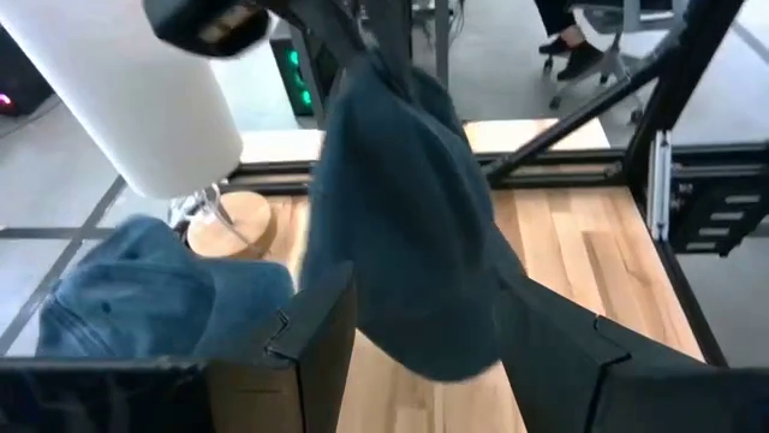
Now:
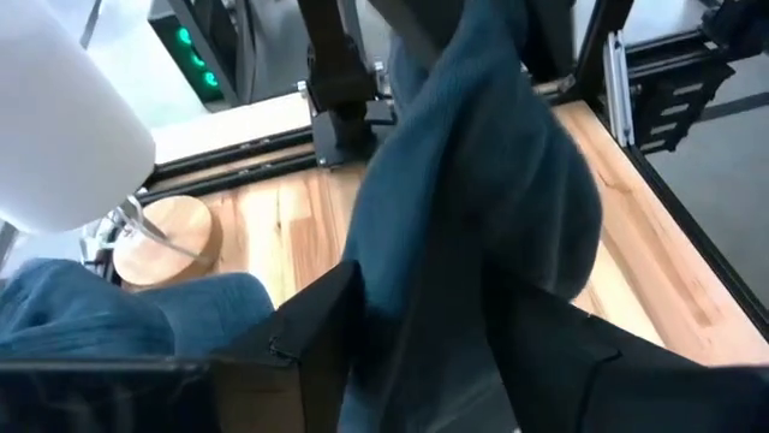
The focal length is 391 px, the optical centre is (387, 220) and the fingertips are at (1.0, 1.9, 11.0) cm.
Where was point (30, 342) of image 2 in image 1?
[123, 270]
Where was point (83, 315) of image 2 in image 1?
[160, 262]
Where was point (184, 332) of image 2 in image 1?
[224, 295]
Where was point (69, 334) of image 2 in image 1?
[147, 272]
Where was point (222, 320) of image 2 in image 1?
[254, 294]
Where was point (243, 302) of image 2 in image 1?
[274, 286]
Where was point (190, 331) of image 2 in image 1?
[228, 295]
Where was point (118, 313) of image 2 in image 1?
[183, 266]
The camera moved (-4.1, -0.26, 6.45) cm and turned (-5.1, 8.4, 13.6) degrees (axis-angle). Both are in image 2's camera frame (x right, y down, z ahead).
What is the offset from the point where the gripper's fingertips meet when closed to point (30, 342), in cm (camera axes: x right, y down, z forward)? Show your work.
Same point in image 1: (123, 270)
Lens distortion: small
Without the rotation = (123, 270) rotated by (5.1, -8.4, -13.6) degrees = (53, 313)
Shift in y = 313 − 342 = -29 px
Pixels from centre = 313 − 220 = 93 px
Depth = (focal length × move down − pixels from centre × move ahead) / shift = (391 × (-0.26) − 93 × 6.45) / (-29) = (-101.66 − 599.85) / (-29) = -701.51 / (-29) = 24.2 cm
Right of the camera ≈ -22.4 cm
Down from the camera ≈ 7.6 cm
Offset = (right, down, depth) − fingertips = (-22.4, 7.6, 24.2) − (1.0, 1.9, 11.0) = (-23.4, 5.7, 13.2) cm
Is that point where the fingertips would close? no
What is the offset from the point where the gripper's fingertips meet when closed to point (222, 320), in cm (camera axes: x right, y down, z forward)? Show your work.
Same point in image 1: (254, 294)
Lens distortion: small
Without the rotation = (254, 294) rotated by (5.1, -8.4, -13.6) degrees = (208, 299)
Shift in y = 299 − 320 = -21 px
Pixels from centre = 299 − 220 = 79 px
Depth = (focal length × move down − pixels from centre × move ahead) / shift = (391 × (-0.26) − 79 × 6.45) / (-21) = (-101.66 − 509.55) / (-21) = -611.21 / (-21) = 29.1 cm
Right of the camera = (x − centre x) × depth / focal length = (222 − 387) × 29.1 / 391 = -12.3 cm
Down from the camera = (y − centre y) × depth / focal length = (320 − 220) × 29.1 / 391 = 7.4 cm
Offset = (right, down, depth) − fingertips = (-12.3, 7.4, 29.1) − (1.0, 1.9, 11.0) = (-13.3, 5.5, 18.1) cm
Is that point where the fingertips would close? no
